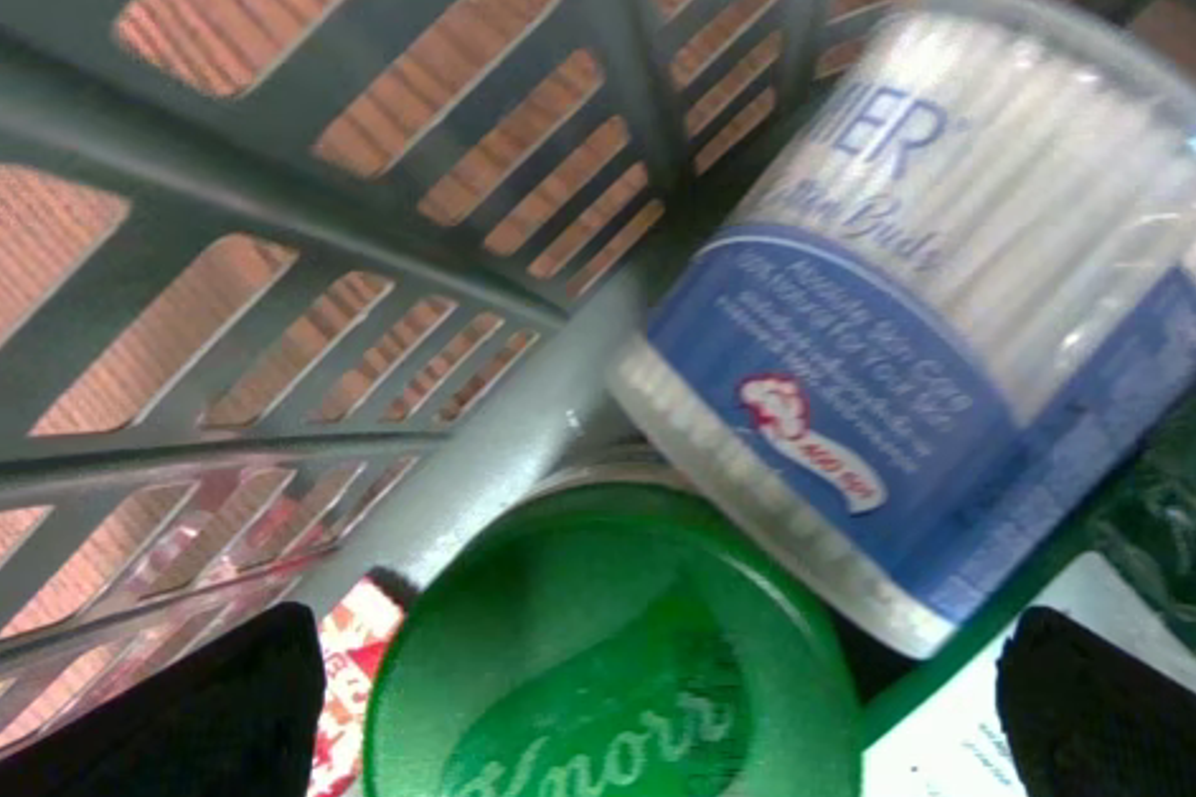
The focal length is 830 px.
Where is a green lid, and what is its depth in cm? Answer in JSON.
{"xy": [615, 678], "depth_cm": 10.5}
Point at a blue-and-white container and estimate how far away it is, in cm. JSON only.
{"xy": [983, 270], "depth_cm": 11.2}
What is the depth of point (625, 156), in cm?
13.1
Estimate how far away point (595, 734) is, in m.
0.105
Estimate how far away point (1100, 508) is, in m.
0.140
